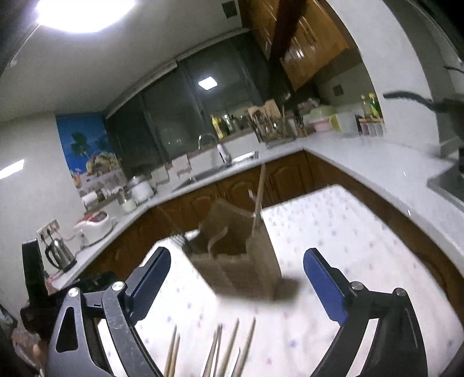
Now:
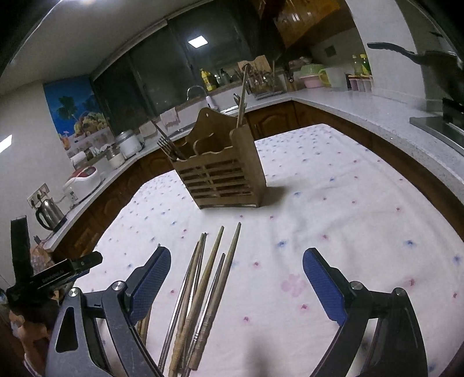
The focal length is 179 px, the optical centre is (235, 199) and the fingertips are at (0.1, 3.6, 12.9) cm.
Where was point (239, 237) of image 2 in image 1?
[254, 333]
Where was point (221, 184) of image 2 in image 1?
[237, 280]
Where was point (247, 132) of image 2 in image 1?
[263, 236]
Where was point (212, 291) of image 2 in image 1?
out of view
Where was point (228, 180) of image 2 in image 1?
[243, 278]
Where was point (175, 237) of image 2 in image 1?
[191, 322]
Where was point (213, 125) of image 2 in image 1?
[229, 218]
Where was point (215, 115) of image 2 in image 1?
[230, 210]
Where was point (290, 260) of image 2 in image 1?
[299, 360]
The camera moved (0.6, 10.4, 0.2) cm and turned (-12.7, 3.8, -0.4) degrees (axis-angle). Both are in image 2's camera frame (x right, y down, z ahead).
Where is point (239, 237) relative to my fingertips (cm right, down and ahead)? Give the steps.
Match in image 1: (254, 333)
Lens distortion: too large to triangulate
Depth ≈ 26.8 cm
Right of the camera = (x - centre x) × depth / focal length = (239 - 235) × 26.8 / 179 = 0.6 cm
Down from the camera = (y - centre y) × depth / focal length = (237 - 199) × 26.8 / 179 = 5.7 cm
From the fingertips = (right, down, depth) - fingertips = (0.6, 5.7, 26.8) - (0.1, 3.6, 12.9) = (0.5, 2.1, 13.9) cm
Would the fingertips close on that exact spot? no
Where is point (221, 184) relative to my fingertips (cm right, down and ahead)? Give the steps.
Match in image 1: (237, 280)
Lens distortion: too large to triangulate
Depth ≈ 31.1 cm
Right of the camera = (x - centre x) × depth / focal length = (221 - 235) × 31.1 / 179 = -2.4 cm
Down from the camera = (y - centre y) × depth / focal length = (184 - 199) × 31.1 / 179 = -2.6 cm
From the fingertips = (right, down, depth) - fingertips = (-2.4, -2.6, 31.1) - (0.1, 3.6, 12.9) = (-2.5, -6.2, 18.2) cm
Would the fingertips close on that exact spot? no
